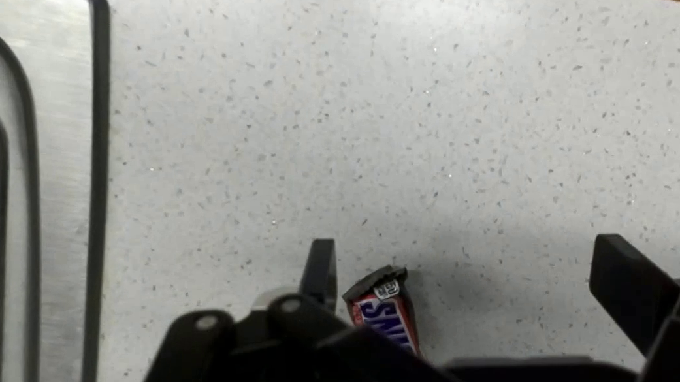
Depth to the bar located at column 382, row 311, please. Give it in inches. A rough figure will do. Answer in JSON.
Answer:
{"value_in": 9}
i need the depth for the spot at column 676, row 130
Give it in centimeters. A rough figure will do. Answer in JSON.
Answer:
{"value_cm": 24}
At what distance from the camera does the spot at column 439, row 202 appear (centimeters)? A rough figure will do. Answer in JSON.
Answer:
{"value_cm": 25}
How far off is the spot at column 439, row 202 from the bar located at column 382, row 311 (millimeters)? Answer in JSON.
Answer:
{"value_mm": 64}
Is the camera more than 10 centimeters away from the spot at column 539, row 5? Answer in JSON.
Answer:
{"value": true}
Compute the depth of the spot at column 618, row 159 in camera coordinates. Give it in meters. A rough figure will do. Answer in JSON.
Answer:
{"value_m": 0.24}
